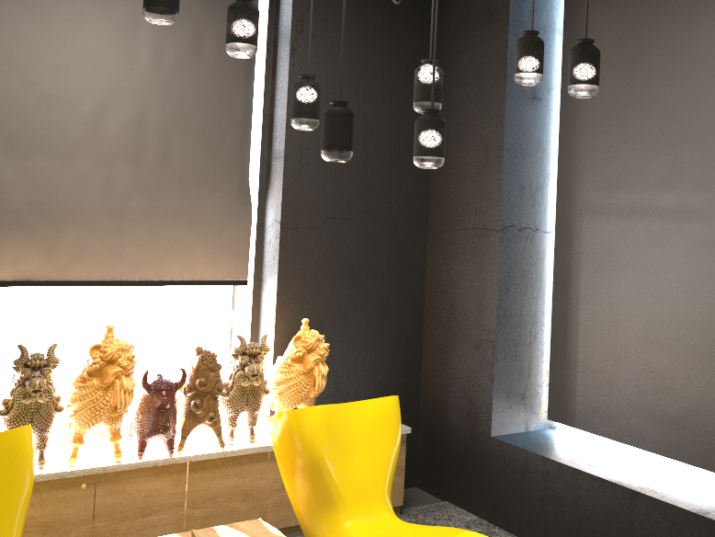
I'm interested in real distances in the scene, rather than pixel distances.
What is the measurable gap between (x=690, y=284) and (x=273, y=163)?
2.43 metres

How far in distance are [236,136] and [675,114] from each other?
2484 mm

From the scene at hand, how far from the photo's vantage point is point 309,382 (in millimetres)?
4448

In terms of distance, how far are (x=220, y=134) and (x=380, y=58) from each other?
3.79ft

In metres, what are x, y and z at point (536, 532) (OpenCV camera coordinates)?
(0.97, 1.43, 4.62)

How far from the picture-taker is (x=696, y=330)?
168 inches

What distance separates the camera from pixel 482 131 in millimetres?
4956

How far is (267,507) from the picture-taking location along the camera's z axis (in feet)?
14.6

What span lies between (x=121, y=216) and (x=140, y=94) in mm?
692

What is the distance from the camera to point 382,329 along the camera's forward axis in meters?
5.26

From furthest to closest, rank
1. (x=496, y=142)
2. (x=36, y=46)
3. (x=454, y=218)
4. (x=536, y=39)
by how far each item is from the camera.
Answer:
1. (x=454, y=218)
2. (x=496, y=142)
3. (x=36, y=46)
4. (x=536, y=39)

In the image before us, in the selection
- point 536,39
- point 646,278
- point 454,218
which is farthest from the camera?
point 454,218

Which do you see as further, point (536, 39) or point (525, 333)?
point (525, 333)

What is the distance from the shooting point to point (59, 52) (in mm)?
4210

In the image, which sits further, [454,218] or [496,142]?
[454,218]

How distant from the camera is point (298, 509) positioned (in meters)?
3.84

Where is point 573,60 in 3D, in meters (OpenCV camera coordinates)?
(0.86, -0.83, 3.18)

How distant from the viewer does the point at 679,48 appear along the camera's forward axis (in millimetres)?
4284

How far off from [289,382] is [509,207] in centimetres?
166

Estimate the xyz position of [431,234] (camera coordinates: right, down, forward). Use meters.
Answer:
(0.49, -0.22, 5.37)

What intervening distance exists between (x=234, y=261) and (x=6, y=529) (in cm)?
214

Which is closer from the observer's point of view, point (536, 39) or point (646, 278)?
point (536, 39)

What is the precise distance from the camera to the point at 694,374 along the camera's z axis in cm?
427
